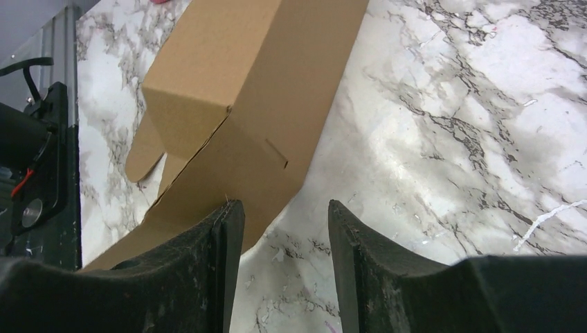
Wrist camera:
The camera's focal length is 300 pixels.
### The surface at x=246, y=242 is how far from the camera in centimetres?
18.5cm

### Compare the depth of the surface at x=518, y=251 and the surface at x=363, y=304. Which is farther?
the surface at x=518, y=251

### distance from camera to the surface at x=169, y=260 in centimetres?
7.6cm

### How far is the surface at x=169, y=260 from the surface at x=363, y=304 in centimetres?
4.9cm

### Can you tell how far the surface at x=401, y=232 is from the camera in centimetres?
16.6cm

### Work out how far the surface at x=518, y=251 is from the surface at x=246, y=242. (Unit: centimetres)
14.3cm

